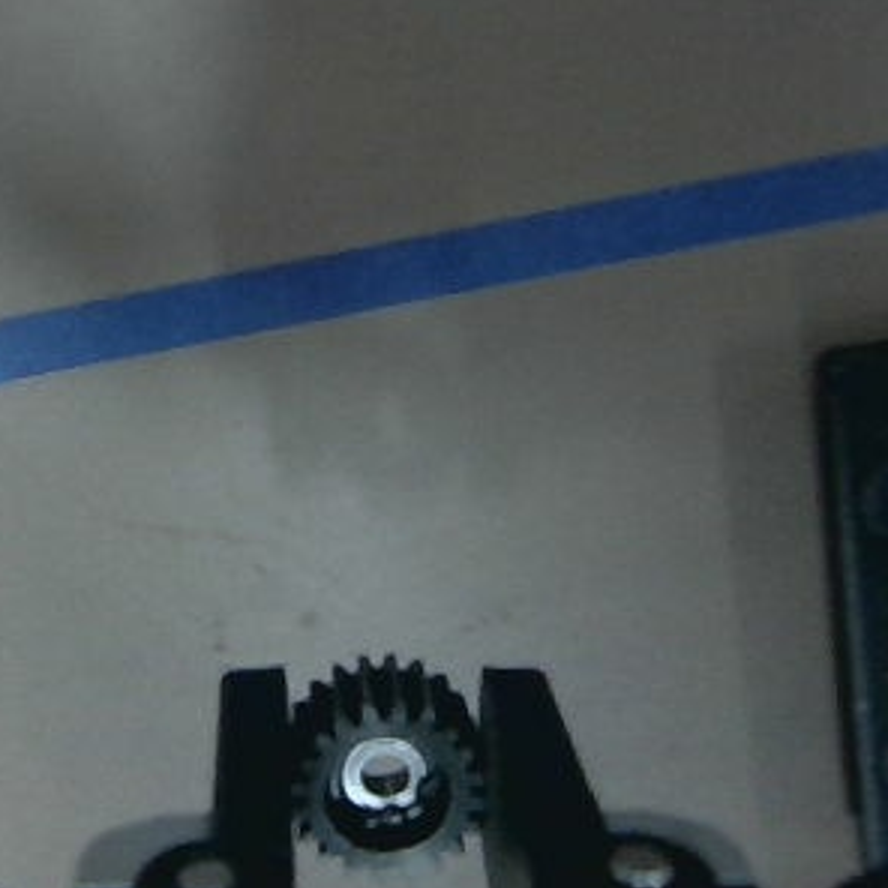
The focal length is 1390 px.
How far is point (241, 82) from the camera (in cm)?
18.0
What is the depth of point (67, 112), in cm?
18.2
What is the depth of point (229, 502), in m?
0.196
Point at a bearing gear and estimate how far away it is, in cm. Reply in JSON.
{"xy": [382, 733], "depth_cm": 14.3}
